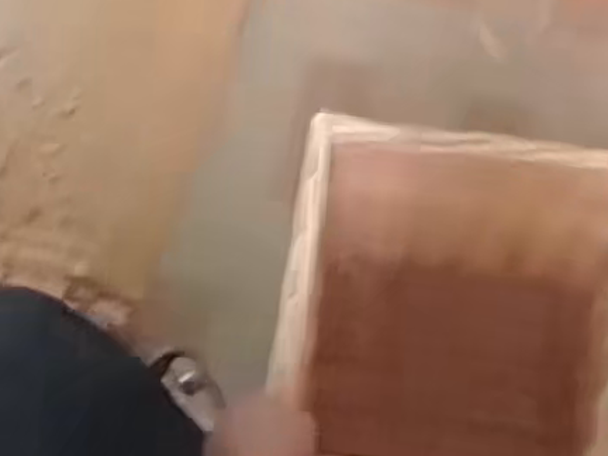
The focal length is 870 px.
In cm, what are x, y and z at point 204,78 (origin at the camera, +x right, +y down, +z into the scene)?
(-13.4, -20.3, 117.4)

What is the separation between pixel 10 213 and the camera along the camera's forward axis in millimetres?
1008

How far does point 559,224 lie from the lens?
0.806m

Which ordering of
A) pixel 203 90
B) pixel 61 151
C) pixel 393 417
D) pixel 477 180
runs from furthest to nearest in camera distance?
pixel 203 90, pixel 61 151, pixel 393 417, pixel 477 180

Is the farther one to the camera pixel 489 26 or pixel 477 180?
pixel 489 26

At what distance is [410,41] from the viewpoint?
117.7 centimetres

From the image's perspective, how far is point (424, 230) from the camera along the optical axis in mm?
865

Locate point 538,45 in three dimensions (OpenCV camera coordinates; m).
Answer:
(0.307, -0.239, 1.121)

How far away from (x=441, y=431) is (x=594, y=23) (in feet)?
1.829

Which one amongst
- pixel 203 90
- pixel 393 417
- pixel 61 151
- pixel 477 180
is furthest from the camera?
pixel 203 90

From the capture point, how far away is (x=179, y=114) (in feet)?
3.736

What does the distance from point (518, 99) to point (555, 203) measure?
0.391m

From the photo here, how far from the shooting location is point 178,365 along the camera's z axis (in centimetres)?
91.4

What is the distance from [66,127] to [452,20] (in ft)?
1.722

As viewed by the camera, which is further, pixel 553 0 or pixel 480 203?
pixel 553 0

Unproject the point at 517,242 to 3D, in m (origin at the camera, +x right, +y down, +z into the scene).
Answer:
(0.208, 0.014, 0.838)

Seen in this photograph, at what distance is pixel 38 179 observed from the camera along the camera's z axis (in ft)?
3.382

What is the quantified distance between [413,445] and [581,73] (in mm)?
532

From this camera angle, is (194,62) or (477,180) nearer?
(477,180)

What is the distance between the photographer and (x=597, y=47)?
108.3 cm

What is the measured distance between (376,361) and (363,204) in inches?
6.60

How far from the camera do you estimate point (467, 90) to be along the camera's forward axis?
1.165 m

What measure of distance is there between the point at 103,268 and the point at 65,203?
0.090m
